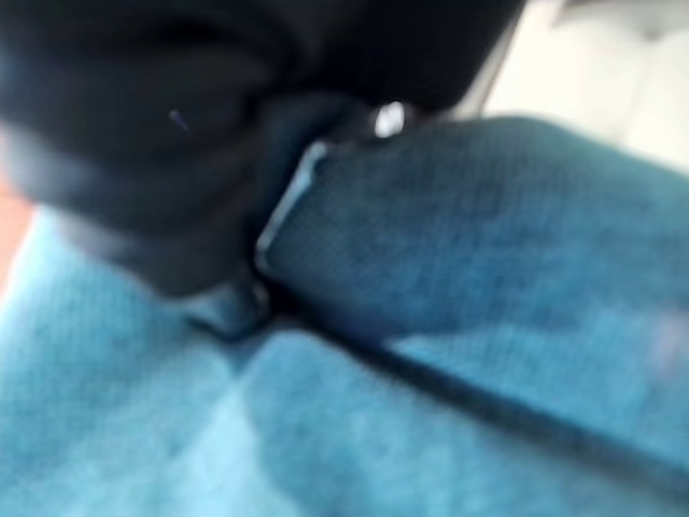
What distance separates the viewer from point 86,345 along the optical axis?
0.08 metres

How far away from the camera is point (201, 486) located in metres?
0.08

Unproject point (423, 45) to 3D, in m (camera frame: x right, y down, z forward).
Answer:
(0.018, -0.042, 0.063)

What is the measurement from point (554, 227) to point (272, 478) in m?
0.08

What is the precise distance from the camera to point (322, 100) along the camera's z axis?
0.224ft

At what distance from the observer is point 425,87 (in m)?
0.07

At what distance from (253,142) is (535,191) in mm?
60

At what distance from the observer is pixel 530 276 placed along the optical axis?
75 mm

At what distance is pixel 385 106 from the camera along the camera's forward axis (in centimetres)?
7.6

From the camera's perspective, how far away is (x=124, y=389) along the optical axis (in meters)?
0.08

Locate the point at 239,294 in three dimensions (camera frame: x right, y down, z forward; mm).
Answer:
(-21, 5, 81)

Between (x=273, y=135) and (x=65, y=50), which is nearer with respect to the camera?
(x=65, y=50)

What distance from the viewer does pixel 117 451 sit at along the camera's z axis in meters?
0.08

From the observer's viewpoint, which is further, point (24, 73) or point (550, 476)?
point (550, 476)

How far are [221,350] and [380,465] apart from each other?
4.6 cm

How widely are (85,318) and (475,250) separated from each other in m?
0.09

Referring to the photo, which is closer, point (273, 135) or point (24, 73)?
point (24, 73)

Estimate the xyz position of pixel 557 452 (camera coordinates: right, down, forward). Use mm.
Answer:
(48, 37, 71)

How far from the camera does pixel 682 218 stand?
6.9 cm

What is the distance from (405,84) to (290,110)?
0.081 feet

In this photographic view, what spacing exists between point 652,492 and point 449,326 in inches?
1.94
